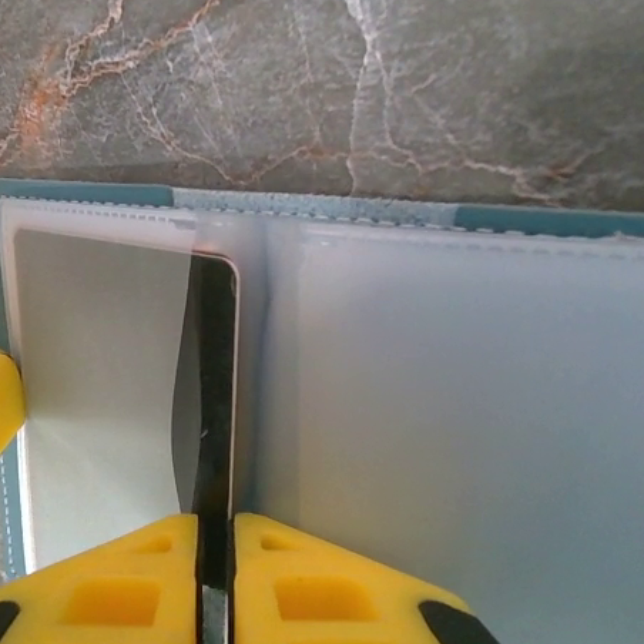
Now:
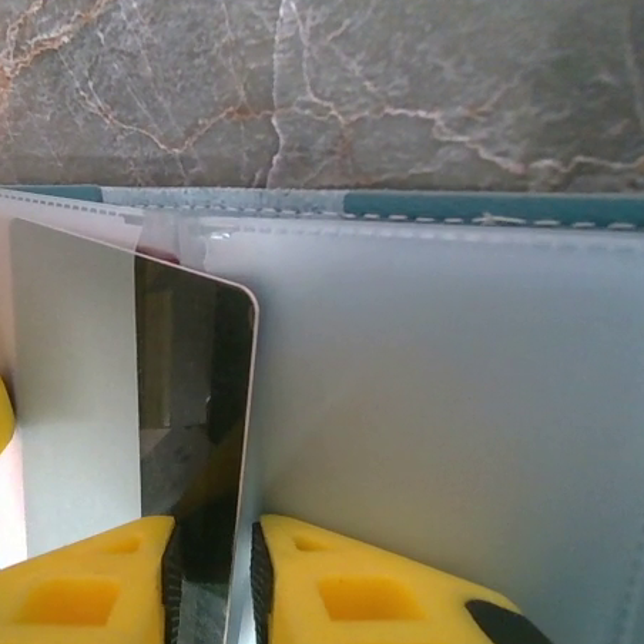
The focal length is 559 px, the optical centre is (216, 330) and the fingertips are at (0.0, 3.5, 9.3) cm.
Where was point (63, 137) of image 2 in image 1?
[119, 159]
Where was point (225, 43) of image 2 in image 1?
[304, 84]
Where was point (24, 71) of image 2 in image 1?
[82, 92]
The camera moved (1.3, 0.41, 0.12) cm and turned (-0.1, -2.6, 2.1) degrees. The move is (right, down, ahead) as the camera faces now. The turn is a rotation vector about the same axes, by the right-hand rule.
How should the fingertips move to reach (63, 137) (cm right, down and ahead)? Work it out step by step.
Match in image 1: (119, 159)
Lens distortion: small
With the camera's turn undone = (119, 159) rotated by (0.1, 2.6, -2.1) degrees = (139, 162)
Parallax in x = 139 - 63 = 76 px
Pixels from centre = 139 - 216 = -77 px
Depth = (focal length · move right - pixels from centre · move ahead) / parallax = (559 · 1.3 - (-77) · 0.12) / 76 = (726.7 - (-9.24)) / 76 = 735.94 / 76 = 9.7 cm
Right of the camera = (x - centre x) · depth / focal length = (63 - 216) · 9.7 / 559 = -2.7 cm
Down from the camera = (y - centre y) · depth / focal length = (137 - 330) · 9.7 / 559 = -3.3 cm
Offset = (right, down, depth) - fingertips = (-2.7, -3.3, 9.7) - (0.0, 3.5, 9.3) = (-2.7, -6.8, 0.4) cm
If I closed now, would that point be between the fingertips? no
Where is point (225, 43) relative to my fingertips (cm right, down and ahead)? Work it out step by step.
Match in image 1: (304, 84)
Lens distortion: small
With the camera's turn undone = (304, 84) rotated by (0.1, 2.6, -2.1) degrees = (321, 77)
Parallax in x = 321 - 225 = 96 px
Pixels from centre = 321 - 216 = 105 px
Depth = (focal length · move right - pixels from centre · move ahead) / parallax = (559 · 1.3 - 105 · 0.12) / 96 = (726.7 - 12.6) / 96 = 714.1 / 96 = 7.4 cm
Right of the camera = (x - centre x) · depth / focal length = (225 - 216) · 7.4 / 559 = 0.1 cm
Down from the camera = (y - centre y) · depth / focal length = (43 - 330) · 7.4 / 559 = -3.8 cm
Offset = (right, down, depth) - fingertips = (0.1, -3.8, 7.4) - (0.0, 3.5, 9.3) = (0.1, -7.3, -1.9) cm
If I closed now, would that point be between the fingertips? no
